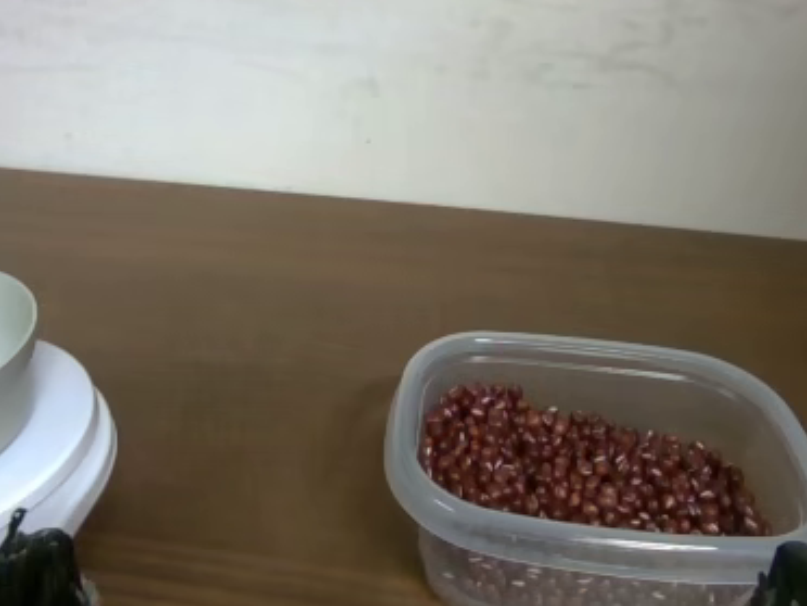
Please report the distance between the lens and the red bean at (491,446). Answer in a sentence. Looking through the camera, the red bean at (491,446) is about 28.7 centimetres away.
